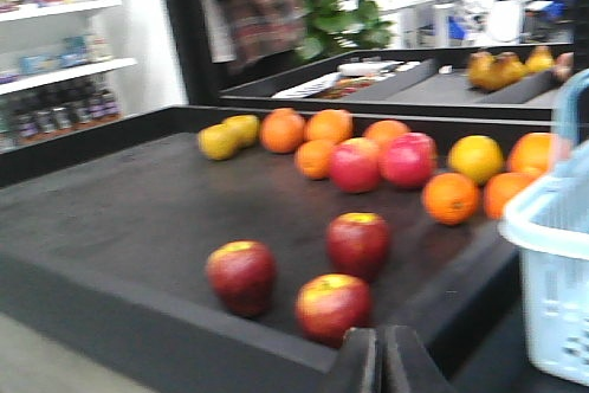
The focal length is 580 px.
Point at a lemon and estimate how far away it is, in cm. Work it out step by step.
Position in the image: (219, 140)
Edge pixels: (200, 147), (238, 137)
Size in the image = √((238 − 200)² + (147 − 137)²) = 39 px
Physical size ≈ 8.5 cm
Depth = focal length × physical size ÷ size in the image = 580 × 8.5 ÷ 39 = 126.4 cm
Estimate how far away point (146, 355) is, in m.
0.615
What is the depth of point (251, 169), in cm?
121.4
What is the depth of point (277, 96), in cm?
185.4
